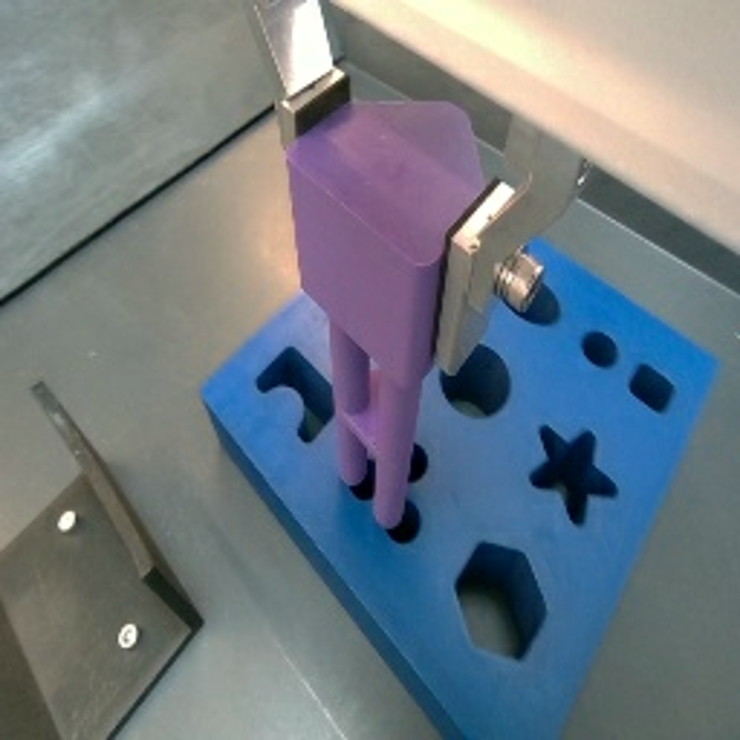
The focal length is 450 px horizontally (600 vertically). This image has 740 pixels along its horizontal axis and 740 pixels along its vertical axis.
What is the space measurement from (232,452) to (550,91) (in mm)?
263

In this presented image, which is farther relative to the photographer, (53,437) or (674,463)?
(53,437)

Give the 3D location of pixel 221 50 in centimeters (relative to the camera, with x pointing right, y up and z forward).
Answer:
(-15.2, 25.9, 48.4)

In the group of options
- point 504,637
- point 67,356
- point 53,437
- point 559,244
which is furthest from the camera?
point 559,244

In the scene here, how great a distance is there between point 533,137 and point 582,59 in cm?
2.6

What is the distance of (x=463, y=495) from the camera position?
0.245 m

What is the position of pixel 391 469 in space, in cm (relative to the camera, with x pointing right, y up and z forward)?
(1.2, -3.1, 18.5)

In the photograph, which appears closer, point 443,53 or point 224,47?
point 443,53

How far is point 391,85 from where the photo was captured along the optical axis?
54.0 cm

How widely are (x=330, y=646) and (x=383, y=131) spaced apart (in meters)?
0.215

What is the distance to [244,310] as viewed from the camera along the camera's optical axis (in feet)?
1.243

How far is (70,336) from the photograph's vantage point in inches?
14.63

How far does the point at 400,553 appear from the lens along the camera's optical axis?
232 millimetres

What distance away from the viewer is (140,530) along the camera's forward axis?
9.74 inches

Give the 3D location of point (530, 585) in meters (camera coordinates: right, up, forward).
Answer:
(0.087, -0.084, 0.232)

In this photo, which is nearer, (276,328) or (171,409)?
(276,328)

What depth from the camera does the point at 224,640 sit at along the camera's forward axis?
0.263m

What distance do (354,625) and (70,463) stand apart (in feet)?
0.718

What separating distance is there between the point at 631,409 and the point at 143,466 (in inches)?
12.62

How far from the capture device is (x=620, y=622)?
25.9 centimetres

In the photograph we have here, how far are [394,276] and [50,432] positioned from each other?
324 mm

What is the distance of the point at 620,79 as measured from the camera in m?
0.066

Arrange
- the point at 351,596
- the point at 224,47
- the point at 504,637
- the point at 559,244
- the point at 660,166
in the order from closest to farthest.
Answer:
the point at 660,166 < the point at 351,596 < the point at 504,637 < the point at 559,244 < the point at 224,47
